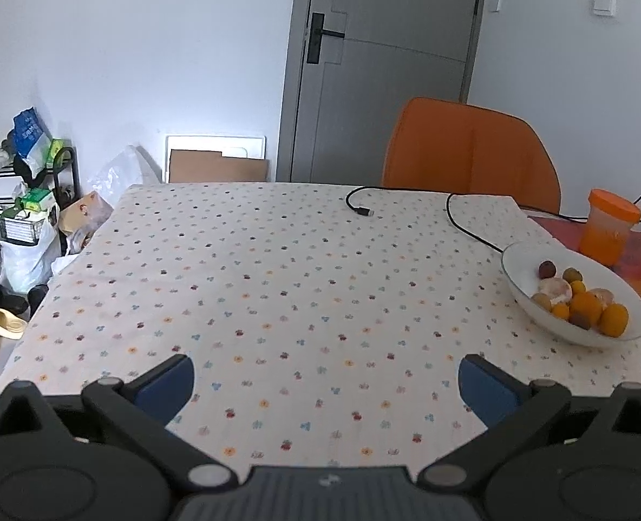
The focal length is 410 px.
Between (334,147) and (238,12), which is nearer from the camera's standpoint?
(238,12)

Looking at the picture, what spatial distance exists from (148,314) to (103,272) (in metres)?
0.095

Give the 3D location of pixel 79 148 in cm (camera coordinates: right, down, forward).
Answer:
(-115.5, -53.4, 163.6)

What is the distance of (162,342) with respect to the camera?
0.316 metres

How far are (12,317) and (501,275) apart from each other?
1.645 meters

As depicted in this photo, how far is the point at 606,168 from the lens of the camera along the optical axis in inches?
38.92

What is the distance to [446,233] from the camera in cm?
56.8

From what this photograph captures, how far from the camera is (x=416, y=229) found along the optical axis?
1.856ft

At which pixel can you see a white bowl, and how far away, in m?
(517, 264), 0.455 m

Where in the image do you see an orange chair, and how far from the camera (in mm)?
(468, 150), 907 mm

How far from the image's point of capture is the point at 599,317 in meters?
0.371

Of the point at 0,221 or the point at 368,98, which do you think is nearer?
the point at 0,221

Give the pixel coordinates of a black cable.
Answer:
(456,225)

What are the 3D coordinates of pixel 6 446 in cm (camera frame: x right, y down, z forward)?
(-6.1, 3.5, 5.4)

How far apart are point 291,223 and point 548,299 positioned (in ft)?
1.092

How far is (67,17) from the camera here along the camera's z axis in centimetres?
131.2

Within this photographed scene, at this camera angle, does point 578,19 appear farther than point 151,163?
No

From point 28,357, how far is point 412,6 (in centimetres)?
189.7

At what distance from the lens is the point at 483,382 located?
115 mm

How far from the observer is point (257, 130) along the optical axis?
1.766m
